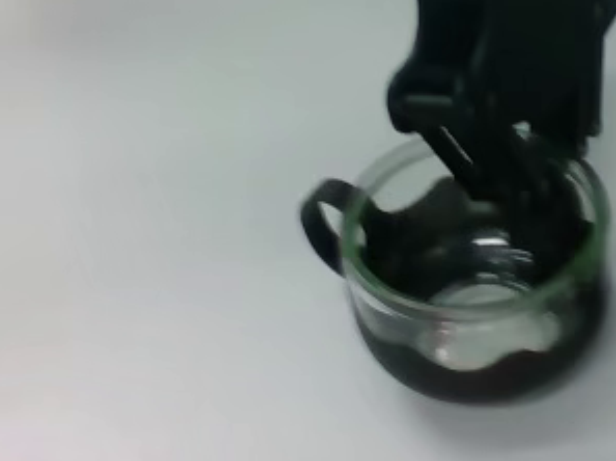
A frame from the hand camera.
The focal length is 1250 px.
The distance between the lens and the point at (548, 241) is 36.1 cm.
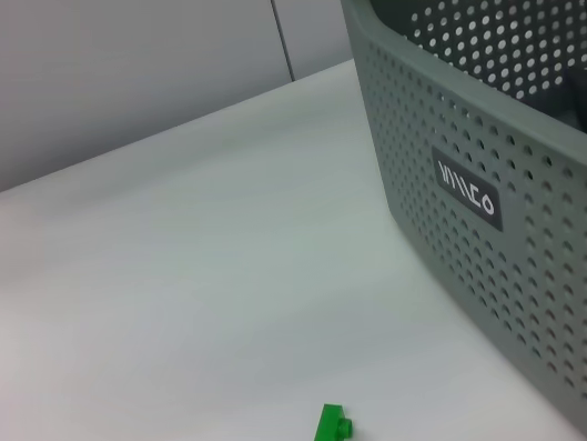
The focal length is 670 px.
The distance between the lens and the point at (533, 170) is 23.5 cm.
